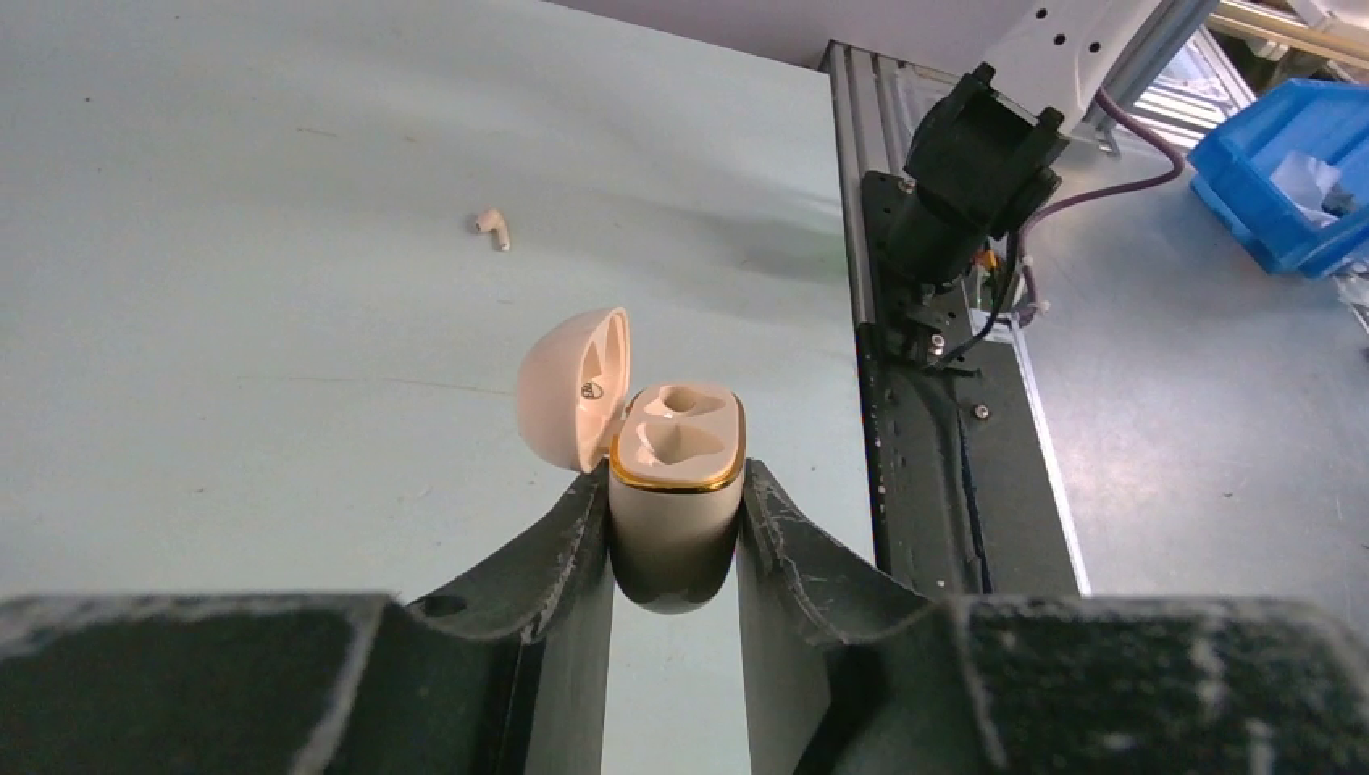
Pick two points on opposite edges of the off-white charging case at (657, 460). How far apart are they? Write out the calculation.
True span ≈ 5.0 cm
Edges: (566, 321), (727, 567)
Apparent span = √((727 − 566)² + (567 − 321)²) = 294 px
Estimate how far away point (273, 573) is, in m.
0.312
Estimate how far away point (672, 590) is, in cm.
11.5
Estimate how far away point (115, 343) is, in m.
0.357
